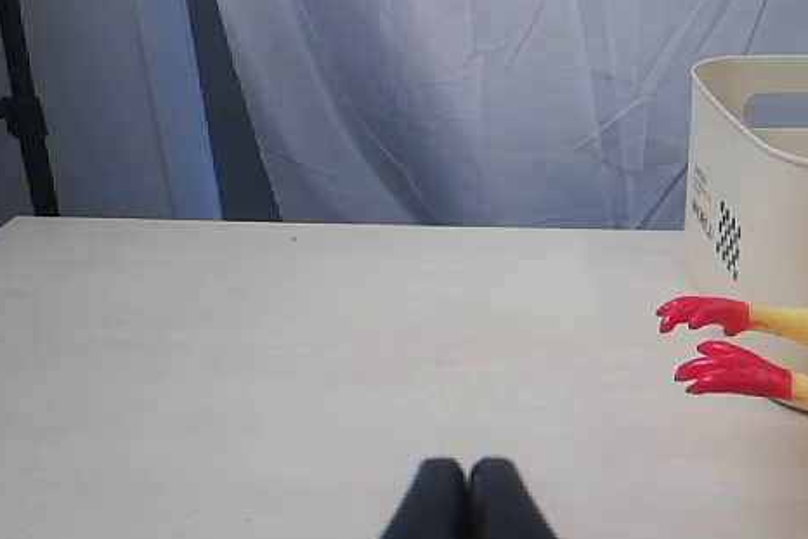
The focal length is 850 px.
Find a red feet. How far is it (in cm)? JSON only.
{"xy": [727, 368], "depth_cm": 35.4}
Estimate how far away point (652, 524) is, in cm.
39.5
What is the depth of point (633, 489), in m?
0.415
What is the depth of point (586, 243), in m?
0.668
